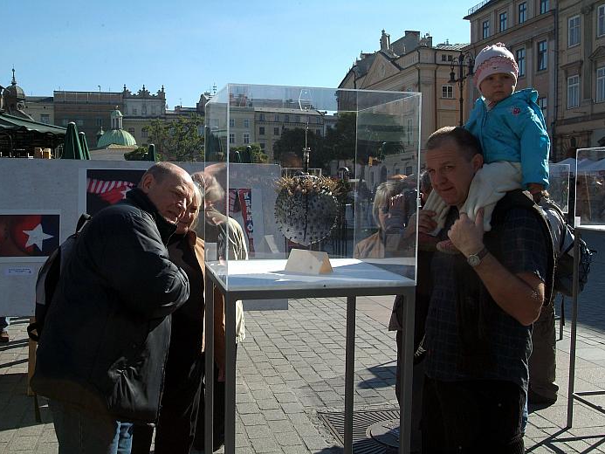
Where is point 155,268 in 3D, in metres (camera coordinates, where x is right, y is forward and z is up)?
(-0.59, 2.47, -0.17)

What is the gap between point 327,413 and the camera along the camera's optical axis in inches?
197

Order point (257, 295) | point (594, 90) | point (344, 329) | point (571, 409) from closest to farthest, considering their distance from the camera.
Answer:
point (257, 295)
point (571, 409)
point (344, 329)
point (594, 90)

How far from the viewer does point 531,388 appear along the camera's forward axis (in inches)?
208

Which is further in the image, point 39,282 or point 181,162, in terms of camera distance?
point 181,162

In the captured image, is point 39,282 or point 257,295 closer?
point 257,295

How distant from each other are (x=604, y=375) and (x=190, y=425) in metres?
4.23

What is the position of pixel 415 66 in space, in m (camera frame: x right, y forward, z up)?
(9.98, 54.09, 14.10)

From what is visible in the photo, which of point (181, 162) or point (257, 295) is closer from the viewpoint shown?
point (257, 295)

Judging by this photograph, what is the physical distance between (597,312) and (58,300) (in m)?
8.24

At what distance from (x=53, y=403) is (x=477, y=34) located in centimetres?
5573

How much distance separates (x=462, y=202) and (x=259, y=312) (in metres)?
6.99

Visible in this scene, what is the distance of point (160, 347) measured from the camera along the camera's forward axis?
2708 mm

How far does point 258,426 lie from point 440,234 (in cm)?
272

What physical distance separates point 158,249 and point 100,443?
35.0 inches

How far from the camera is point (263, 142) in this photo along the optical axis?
253cm

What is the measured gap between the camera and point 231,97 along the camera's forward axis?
2.39m

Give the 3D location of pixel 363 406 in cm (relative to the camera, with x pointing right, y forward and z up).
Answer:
(52, 526, -154)

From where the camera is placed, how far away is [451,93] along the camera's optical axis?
2062 inches

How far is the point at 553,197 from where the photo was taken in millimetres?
6026

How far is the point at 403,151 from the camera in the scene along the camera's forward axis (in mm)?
2644

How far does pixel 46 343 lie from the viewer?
2.42 meters

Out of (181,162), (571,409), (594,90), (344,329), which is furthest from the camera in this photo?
(594,90)
